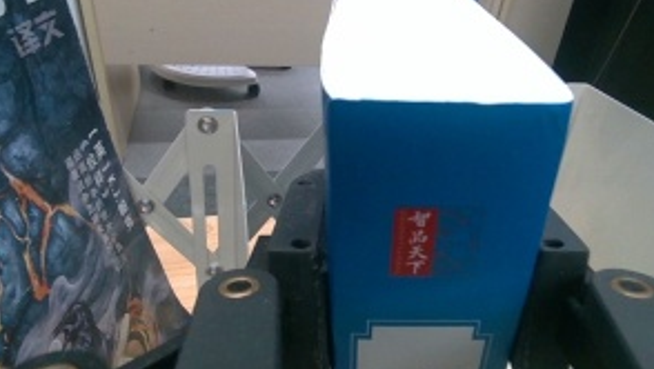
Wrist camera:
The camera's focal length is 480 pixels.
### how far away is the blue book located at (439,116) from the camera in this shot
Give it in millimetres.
around 59 mm

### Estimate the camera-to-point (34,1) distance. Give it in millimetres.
around 180 mm

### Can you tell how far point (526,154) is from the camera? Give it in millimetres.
around 62 mm

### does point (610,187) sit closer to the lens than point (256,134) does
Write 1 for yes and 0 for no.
1

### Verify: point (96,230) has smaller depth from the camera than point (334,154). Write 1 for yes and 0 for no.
0

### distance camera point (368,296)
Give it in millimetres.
around 74 mm

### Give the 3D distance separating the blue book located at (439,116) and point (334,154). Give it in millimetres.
around 14 mm

